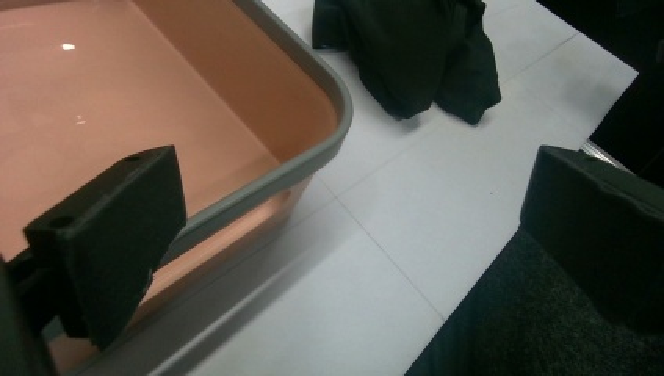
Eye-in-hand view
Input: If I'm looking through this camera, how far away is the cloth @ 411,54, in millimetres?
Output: The camera is 271 mm from the cloth @ 411,54.
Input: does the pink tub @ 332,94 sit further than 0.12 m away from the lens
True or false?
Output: true
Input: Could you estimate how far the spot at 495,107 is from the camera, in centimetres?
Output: Estimated at 35.8 cm.
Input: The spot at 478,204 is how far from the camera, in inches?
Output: 10.8 in from the camera.
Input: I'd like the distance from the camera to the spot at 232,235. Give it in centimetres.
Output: Estimated at 14.8 cm.
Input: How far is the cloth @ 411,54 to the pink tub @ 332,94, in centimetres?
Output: 13.4 cm or so.
